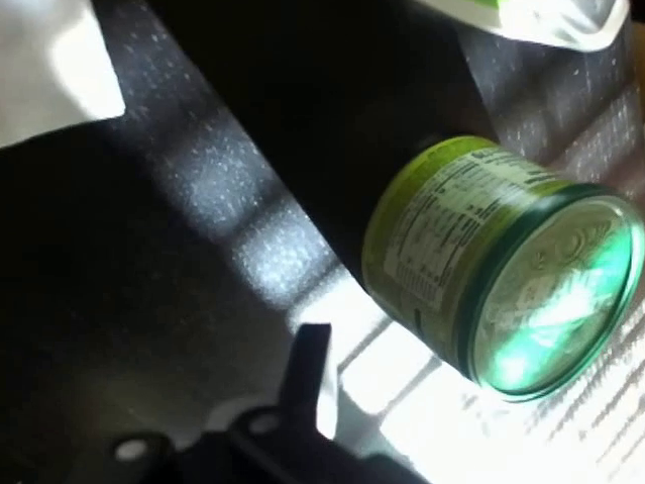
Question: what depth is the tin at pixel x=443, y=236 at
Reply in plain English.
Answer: About 25.5cm from the camera.

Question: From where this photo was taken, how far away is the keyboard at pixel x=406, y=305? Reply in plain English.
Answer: I don't see any keyboard in this image.

